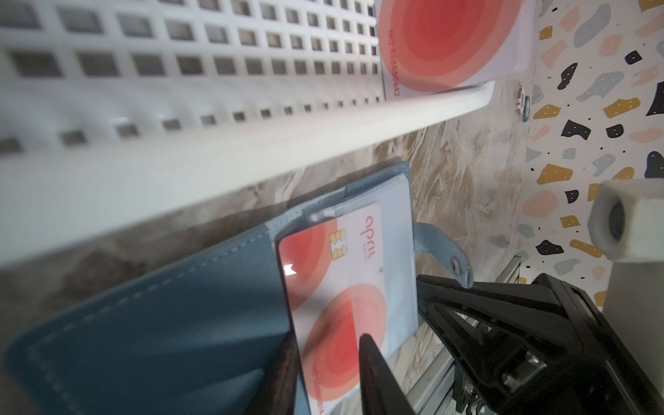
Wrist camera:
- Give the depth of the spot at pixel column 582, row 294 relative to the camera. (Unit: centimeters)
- Roughly 15.8 cm
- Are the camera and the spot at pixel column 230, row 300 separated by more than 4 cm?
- Yes
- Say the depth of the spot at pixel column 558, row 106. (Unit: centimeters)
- Roughly 47.9 cm
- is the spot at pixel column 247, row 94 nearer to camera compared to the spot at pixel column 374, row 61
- Yes
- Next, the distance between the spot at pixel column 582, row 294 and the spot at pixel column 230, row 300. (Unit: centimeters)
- Roughly 22.2 cm
